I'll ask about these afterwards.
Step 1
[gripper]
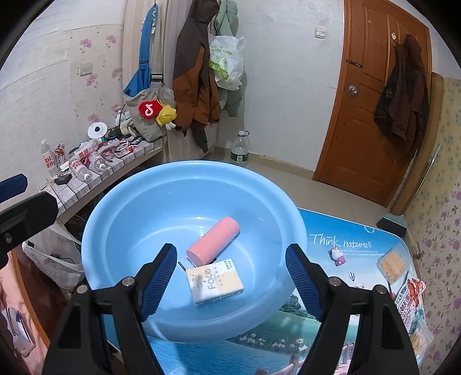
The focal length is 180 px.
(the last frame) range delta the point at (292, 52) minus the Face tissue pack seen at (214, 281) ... 30.5 inches
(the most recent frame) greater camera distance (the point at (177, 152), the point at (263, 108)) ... the point at (263, 108)
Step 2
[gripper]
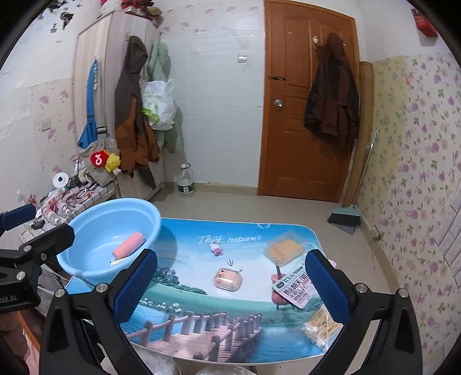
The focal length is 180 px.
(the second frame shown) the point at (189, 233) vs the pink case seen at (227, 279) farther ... the point at (189, 233)
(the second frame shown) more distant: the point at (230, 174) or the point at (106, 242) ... the point at (230, 174)
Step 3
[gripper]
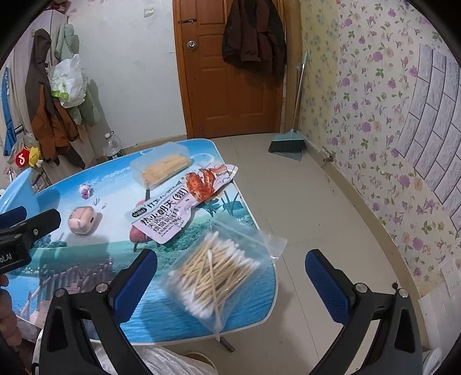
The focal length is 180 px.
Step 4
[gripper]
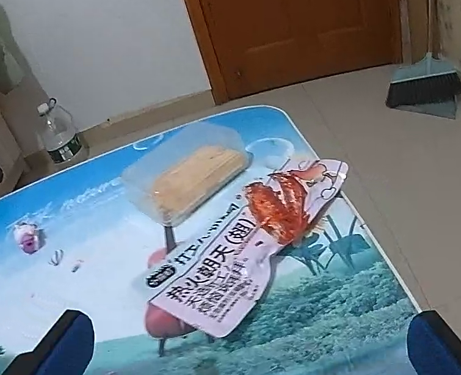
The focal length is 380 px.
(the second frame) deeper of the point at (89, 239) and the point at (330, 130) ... the point at (330, 130)
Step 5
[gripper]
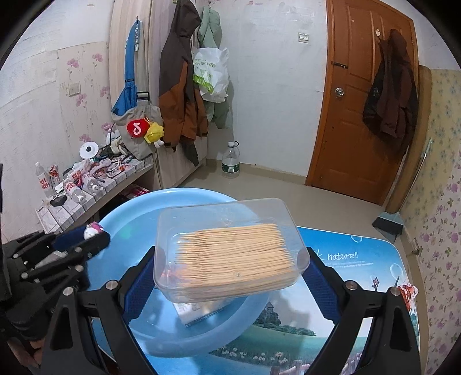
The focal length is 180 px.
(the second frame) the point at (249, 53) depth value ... 45.0 inches
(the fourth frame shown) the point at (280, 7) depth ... 56.1 inches
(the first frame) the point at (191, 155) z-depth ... 54.1 inches
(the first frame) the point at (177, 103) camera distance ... 34.5 inches
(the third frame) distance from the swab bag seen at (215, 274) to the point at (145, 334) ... 3.4 inches
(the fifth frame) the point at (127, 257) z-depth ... 9.8 inches
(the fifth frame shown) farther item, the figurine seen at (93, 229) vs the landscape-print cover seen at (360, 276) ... the landscape-print cover
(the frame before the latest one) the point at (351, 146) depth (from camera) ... 47.3 inches
